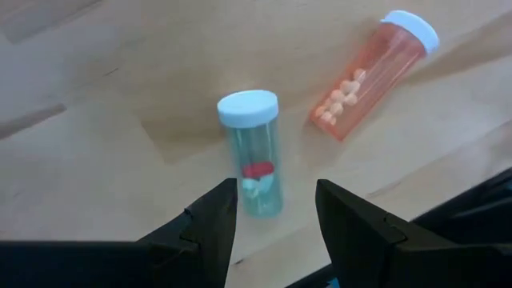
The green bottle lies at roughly 14.1 centimetres from the camera.
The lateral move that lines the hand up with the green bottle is 1.1 centimetres left.
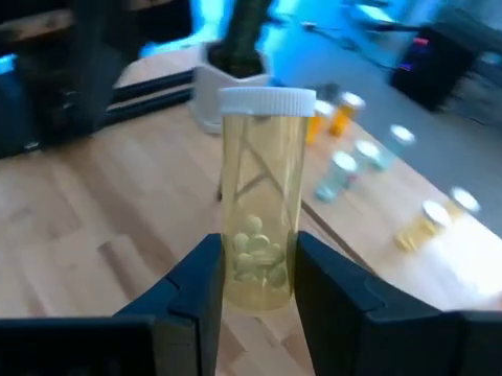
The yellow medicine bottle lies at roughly 9.5 centimetres from the camera.
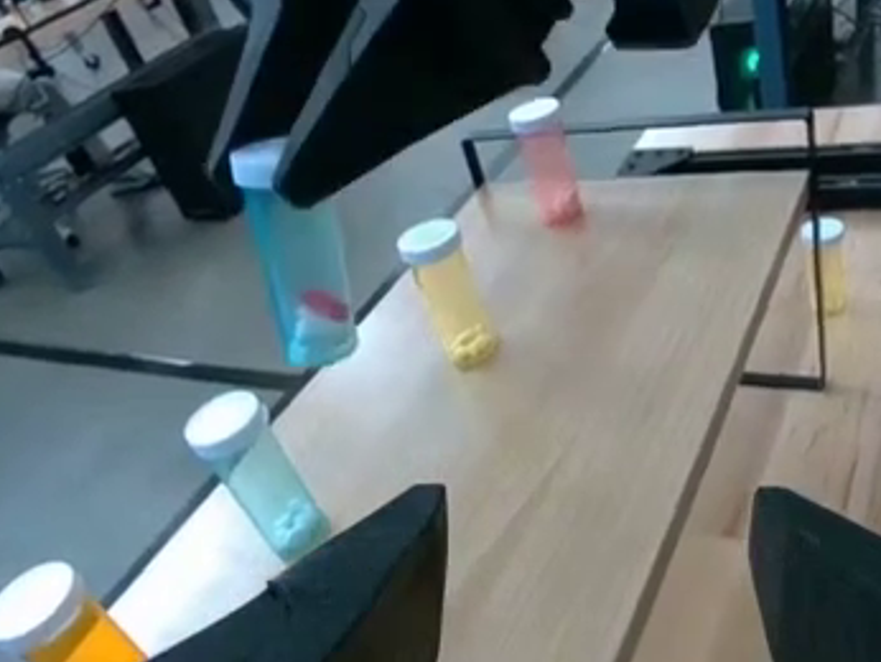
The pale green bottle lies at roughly 29.0 centimetres from the camera.
